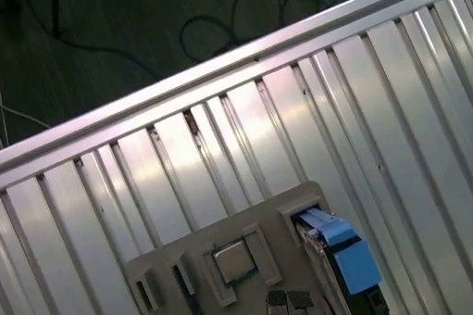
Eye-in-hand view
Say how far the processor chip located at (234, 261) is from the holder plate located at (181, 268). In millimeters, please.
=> 50mm
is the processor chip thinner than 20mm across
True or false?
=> False
